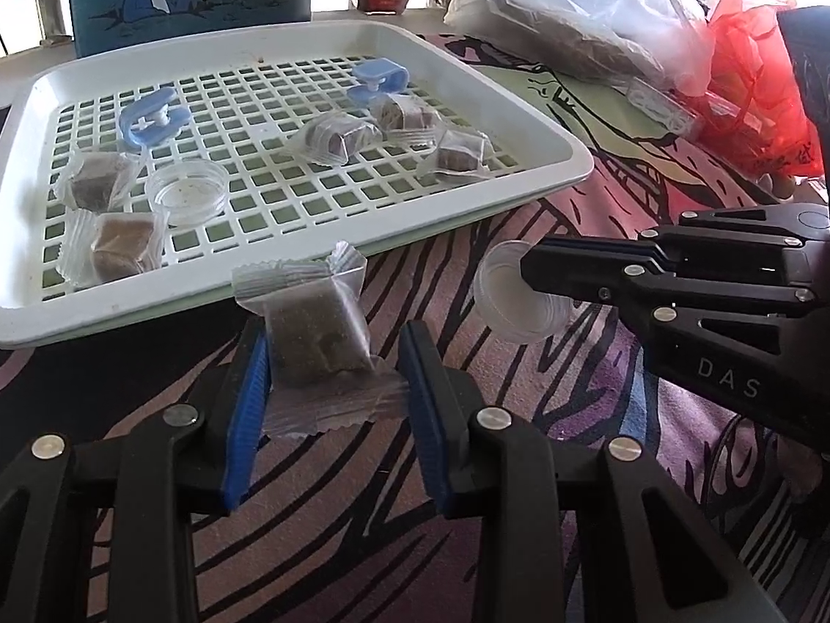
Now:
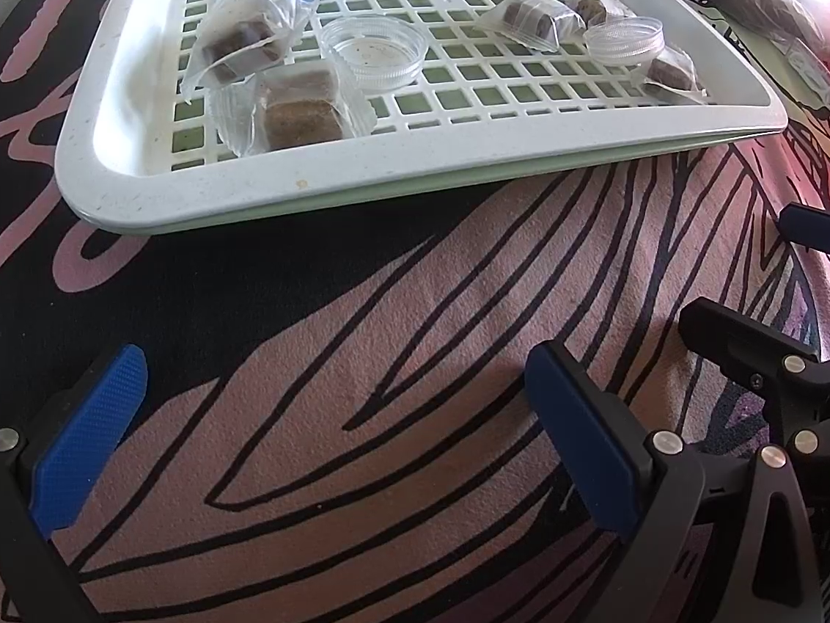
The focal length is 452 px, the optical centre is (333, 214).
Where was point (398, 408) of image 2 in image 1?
hidden
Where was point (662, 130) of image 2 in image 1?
[420, 218]
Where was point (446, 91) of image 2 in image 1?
[248, 216]
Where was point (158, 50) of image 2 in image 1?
[30, 201]
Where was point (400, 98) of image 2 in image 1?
[209, 228]
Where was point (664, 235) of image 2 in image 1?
[456, 300]
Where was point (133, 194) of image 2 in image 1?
[9, 321]
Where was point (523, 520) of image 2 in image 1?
[329, 545]
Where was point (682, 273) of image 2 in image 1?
[475, 330]
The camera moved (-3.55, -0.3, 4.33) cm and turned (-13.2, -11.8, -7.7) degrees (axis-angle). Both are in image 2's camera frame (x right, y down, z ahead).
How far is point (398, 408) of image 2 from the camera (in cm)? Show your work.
In image 1: hidden, so can't triangulate
Depth by eye: about 10.6 cm
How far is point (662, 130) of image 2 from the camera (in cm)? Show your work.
In image 1: (420, 218)
Lens distortion: too large to triangulate
Depth by eye: about 11.4 cm
